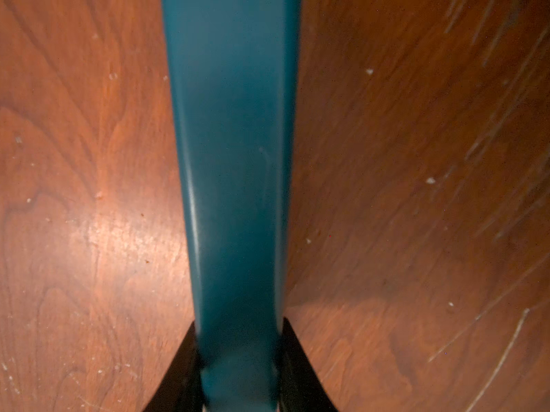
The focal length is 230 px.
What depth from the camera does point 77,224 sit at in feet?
0.29

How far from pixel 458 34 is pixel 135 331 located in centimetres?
16.6

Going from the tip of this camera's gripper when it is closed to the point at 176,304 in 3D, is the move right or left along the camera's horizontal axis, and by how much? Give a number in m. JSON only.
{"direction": "left", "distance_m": 0.035}

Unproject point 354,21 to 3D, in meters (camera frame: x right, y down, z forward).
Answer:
(0.023, -0.051, 0.071)

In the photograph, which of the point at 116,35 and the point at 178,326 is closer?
the point at 116,35

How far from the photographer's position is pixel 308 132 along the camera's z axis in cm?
8.1

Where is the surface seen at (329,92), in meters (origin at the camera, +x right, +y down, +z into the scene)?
(0.017, -0.034, 0.077)

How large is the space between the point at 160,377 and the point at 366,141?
0.15 metres

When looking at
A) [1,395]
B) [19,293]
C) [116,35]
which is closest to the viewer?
[116,35]

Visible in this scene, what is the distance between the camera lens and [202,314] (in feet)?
0.21

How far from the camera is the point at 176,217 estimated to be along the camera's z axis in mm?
89

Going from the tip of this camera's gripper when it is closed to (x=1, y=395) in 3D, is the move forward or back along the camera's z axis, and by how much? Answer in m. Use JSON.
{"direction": "forward", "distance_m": 0.027}

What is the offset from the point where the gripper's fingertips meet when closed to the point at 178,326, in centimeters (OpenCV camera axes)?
(-3.6, 0.5, 1.3)

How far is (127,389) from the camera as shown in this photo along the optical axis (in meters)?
0.12

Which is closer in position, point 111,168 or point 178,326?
point 111,168

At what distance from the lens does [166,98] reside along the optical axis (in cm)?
7.5

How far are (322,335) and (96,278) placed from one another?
10.8 centimetres

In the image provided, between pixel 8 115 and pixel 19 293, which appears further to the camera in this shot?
pixel 19 293

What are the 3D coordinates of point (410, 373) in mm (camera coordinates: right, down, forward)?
(66, 78, 125)

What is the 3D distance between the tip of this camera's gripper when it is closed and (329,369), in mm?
54

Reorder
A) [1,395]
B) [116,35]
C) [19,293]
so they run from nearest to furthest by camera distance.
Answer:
[116,35], [19,293], [1,395]

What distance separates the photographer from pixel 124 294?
101 millimetres

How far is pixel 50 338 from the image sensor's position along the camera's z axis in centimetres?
10.8

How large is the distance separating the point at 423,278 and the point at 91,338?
0.16m

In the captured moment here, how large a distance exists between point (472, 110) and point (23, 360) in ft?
0.76

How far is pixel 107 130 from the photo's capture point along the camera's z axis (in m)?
0.08

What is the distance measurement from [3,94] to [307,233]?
0.400 ft
